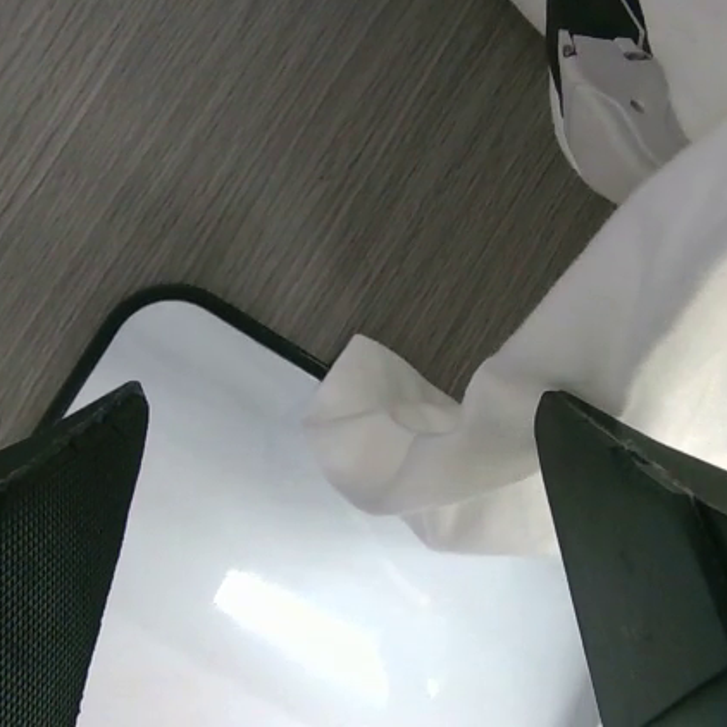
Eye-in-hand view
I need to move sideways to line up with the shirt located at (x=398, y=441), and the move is 1.4 centimeters to the right.
